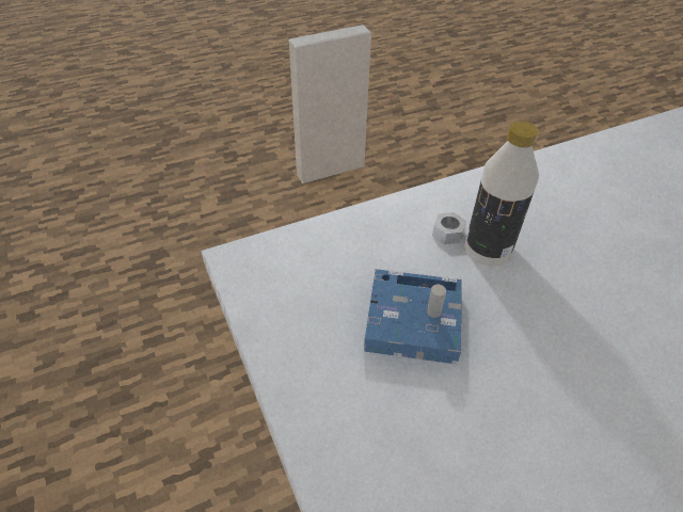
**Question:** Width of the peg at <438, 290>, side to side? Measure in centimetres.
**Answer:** 1.6 centimetres.

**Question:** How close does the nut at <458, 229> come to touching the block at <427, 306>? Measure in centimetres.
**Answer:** 7.9 centimetres.

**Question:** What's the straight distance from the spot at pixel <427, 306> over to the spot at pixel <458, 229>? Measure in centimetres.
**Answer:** 14.1 centimetres.

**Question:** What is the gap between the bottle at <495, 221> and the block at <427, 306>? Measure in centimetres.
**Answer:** 5.9 centimetres.

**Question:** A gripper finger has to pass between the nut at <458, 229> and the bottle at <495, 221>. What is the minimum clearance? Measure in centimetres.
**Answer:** 0.6 centimetres.

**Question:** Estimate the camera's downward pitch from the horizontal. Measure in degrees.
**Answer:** 47 deg.

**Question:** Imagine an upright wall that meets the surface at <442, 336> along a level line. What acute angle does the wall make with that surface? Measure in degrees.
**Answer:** 90 deg.

